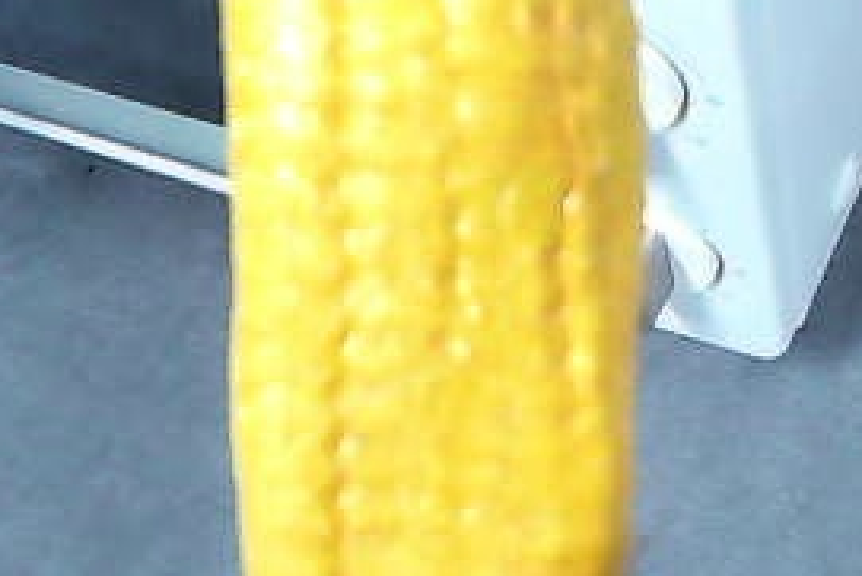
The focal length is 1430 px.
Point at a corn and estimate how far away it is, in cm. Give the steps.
Position in the image: (437, 147)
Edges: (234, 330), (635, 325)
Size in pixels = sqrt((635 - 234)**2 + (330 - 325)**2) = 401 px
Real size ~ 3.3 cm
Distance = focal length * real size / size in pixels = 1430 * 3.3 / 401 = 11.8 cm
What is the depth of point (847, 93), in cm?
37.2
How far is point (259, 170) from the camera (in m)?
0.113
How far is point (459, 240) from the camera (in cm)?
11.1
